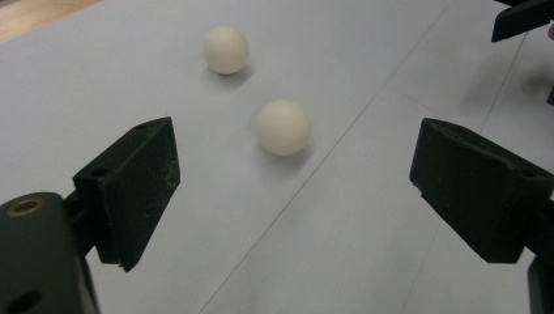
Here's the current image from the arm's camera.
Looking at the white ball seen at 284,127, how wide is it?
A: 16.1 cm
B: 3.7 cm
C: 7.7 cm
Answer: B: 3.7 cm
